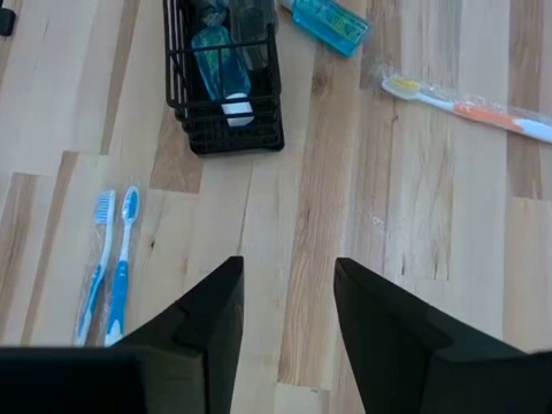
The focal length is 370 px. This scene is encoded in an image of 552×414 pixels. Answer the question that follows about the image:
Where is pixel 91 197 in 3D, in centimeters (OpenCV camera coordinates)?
(-16.7, -0.9, 32.6)

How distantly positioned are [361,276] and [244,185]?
0.808ft

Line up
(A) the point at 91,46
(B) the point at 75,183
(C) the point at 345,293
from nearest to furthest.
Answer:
(C) the point at 345,293 → (B) the point at 75,183 → (A) the point at 91,46

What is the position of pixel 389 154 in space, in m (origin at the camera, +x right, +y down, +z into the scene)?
(0.099, -0.046, 0.334)

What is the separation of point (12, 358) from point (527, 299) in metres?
0.367

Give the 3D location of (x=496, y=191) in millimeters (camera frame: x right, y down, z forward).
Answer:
(188, -13, 328)

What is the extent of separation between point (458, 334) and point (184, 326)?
0.046 metres

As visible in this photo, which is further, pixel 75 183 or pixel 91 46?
pixel 91 46

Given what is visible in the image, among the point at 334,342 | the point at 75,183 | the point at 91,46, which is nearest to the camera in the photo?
the point at 334,342

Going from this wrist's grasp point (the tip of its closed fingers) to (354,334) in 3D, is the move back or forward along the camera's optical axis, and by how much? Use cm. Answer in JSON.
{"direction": "back", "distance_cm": 2.1}

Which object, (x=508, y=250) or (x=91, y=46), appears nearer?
(x=508, y=250)

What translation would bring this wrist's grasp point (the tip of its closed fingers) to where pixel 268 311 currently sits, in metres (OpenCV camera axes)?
(-0.011, 0.068, 0.200)

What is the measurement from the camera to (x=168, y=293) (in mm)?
312

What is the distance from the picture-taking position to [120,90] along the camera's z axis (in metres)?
0.344

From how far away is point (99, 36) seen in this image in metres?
0.354

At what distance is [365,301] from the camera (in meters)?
0.081

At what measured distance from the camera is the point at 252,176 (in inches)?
12.99

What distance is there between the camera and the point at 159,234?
32.1 cm

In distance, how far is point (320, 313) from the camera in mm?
310

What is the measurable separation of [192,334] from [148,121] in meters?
0.312

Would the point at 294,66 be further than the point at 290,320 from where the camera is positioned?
Yes

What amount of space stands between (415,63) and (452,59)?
0.111 feet

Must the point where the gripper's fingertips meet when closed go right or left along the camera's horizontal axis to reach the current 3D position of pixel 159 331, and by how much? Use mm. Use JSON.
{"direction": "left", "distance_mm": 24}

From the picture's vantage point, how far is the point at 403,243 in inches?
12.61

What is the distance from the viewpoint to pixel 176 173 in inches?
13.00

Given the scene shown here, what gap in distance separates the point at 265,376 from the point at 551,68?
14.61 inches

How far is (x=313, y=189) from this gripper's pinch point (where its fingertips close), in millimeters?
223
